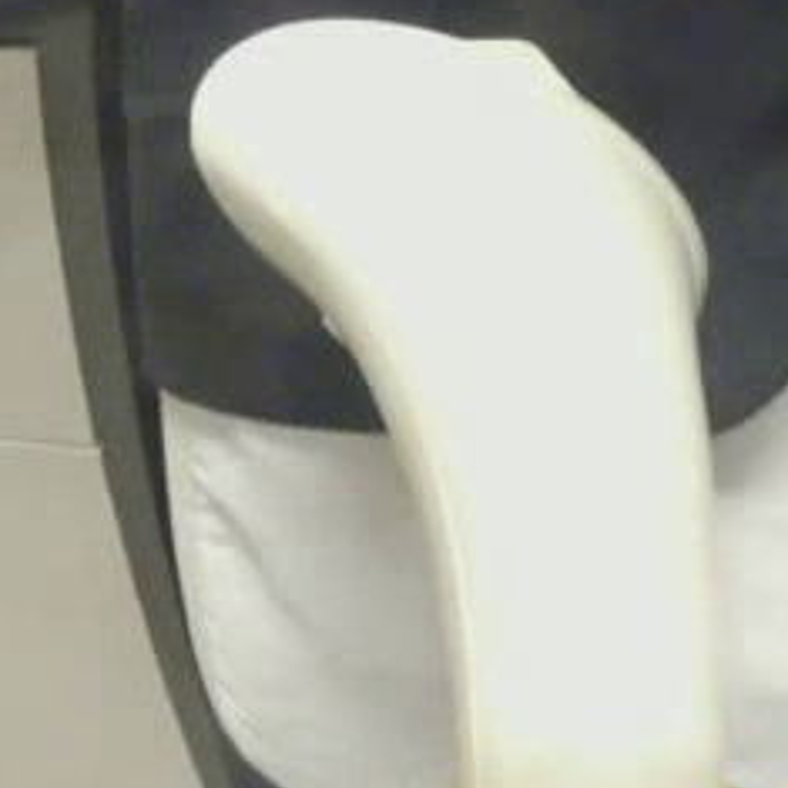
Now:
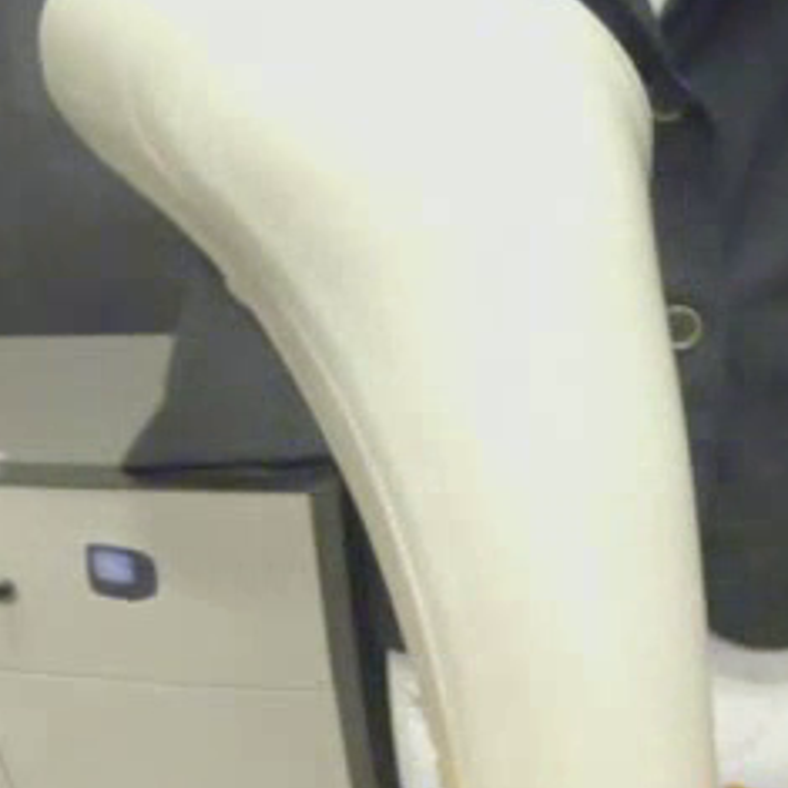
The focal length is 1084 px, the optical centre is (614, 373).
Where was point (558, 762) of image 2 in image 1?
moved
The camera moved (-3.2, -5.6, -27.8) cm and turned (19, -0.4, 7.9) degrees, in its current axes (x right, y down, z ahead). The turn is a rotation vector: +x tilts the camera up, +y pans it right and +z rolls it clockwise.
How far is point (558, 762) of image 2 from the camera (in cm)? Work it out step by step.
Match in image 1: it moved, so can't triangulate
Estimated depth ~ 10.8 cm
